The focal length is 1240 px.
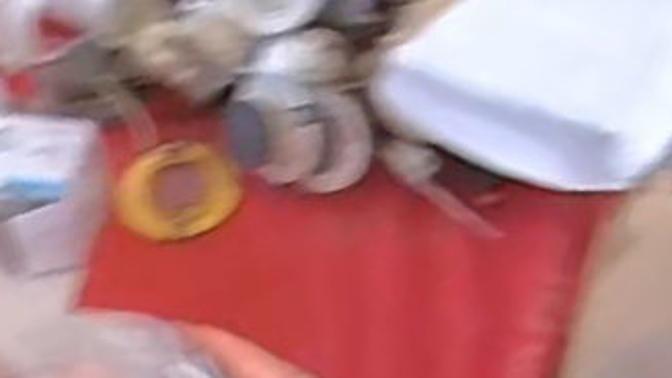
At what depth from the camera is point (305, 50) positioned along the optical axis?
1042 mm

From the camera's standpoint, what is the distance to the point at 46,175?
986 millimetres

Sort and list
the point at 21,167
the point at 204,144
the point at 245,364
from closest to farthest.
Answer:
the point at 245,364, the point at 21,167, the point at 204,144

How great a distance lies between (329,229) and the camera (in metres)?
1.070

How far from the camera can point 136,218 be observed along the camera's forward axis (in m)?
1.064

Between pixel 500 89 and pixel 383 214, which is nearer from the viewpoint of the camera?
pixel 500 89

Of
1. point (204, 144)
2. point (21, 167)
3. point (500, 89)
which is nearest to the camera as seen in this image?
point (500, 89)

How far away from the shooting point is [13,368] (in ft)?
1.159

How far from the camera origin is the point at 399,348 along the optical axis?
3.174 ft

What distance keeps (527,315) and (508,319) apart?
1.5 centimetres

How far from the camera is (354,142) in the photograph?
1057mm

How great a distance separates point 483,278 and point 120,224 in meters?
0.313

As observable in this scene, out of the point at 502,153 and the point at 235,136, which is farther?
the point at 235,136

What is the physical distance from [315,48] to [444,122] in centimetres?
37.5

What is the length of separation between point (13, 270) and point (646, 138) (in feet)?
1.826

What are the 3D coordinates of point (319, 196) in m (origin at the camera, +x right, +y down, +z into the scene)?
(-0.015, 0.006, 1.096)

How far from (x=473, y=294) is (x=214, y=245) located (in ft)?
0.746

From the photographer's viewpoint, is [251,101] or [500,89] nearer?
[500,89]

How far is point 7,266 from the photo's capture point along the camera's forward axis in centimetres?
99.9

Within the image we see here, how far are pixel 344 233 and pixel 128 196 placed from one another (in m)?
0.191

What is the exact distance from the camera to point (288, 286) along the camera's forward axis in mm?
1023

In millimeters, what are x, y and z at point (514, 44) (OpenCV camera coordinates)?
(98, -79, 681)

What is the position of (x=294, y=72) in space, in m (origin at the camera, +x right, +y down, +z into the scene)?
(-0.035, -0.098, 1.047)
